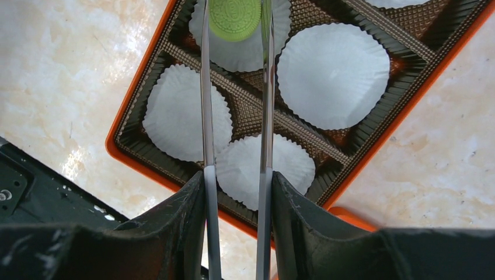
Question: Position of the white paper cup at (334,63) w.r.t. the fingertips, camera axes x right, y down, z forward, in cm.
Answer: (8.5, -9.3, 8.6)

